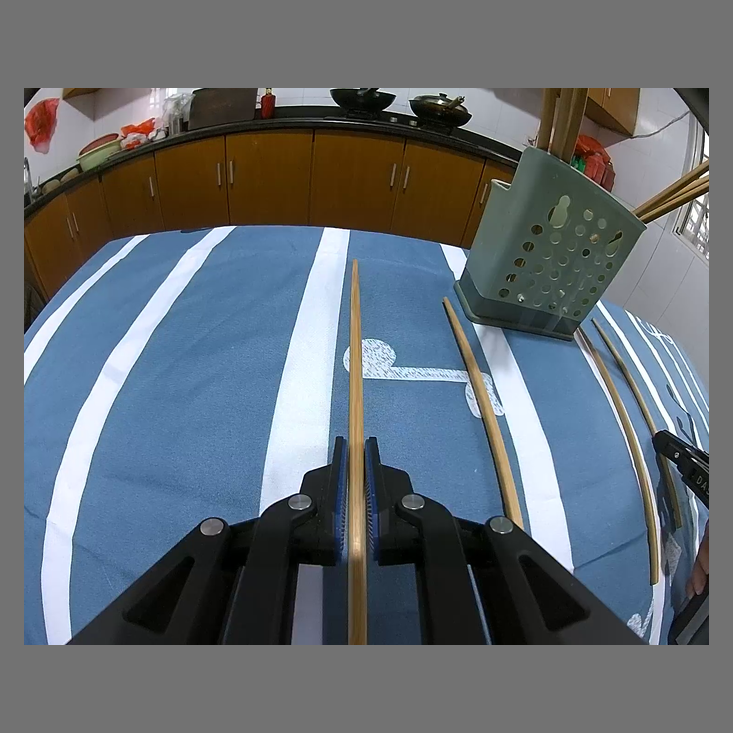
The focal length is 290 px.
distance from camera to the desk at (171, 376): 140 millimetres
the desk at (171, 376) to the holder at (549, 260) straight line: 265 millimetres
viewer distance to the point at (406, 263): 260 millimetres
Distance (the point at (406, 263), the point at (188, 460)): 240 millimetres
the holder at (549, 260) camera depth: 169 millimetres
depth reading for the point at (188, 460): 112 millimetres
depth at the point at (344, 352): 173 millimetres
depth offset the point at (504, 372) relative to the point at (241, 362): 29 millimetres
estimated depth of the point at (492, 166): 991 millimetres
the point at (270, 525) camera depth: 64 millimetres
